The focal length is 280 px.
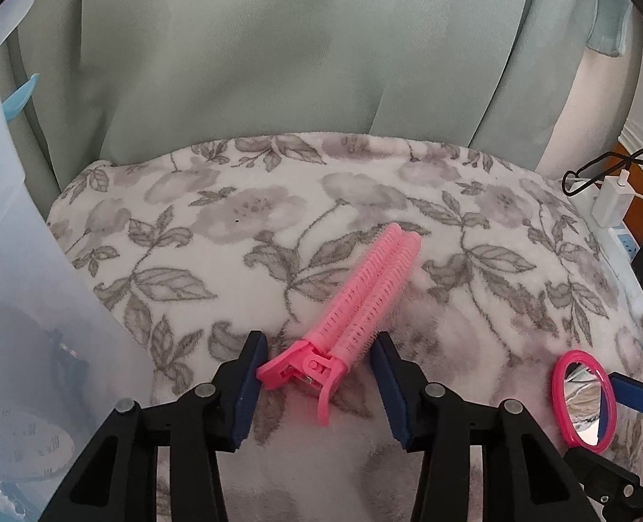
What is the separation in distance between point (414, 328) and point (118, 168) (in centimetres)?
31.4

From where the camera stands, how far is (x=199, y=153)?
23.1cm

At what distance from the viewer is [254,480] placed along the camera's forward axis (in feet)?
0.269

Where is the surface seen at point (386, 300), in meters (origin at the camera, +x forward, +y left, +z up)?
(0.120, -0.029, -0.018)

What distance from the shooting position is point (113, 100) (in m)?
0.177

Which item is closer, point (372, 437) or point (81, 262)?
point (372, 437)

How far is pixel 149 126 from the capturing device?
20.7 centimetres

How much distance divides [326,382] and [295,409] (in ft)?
0.077

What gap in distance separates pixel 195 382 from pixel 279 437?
4.6 centimetres

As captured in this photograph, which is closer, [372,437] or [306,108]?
[372,437]

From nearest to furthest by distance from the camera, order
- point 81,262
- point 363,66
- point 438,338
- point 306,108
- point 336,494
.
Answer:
point 336,494, point 438,338, point 81,262, point 363,66, point 306,108

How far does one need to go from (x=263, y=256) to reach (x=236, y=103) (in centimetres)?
14.8

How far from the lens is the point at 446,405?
0.067m

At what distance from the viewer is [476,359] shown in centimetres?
11.7

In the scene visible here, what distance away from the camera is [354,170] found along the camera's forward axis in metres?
0.218

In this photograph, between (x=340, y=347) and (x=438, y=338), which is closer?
(x=340, y=347)

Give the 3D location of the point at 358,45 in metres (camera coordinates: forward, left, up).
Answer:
(0.171, -0.030, 0.174)

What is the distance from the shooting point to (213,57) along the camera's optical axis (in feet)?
0.531

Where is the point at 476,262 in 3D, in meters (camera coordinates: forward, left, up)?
(0.158, -0.100, -0.001)

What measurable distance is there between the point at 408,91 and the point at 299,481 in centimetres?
26.6

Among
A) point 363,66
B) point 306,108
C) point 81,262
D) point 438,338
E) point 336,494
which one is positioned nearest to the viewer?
point 336,494

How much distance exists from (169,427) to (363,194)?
0.185m

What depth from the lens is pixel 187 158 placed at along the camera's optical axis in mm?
230
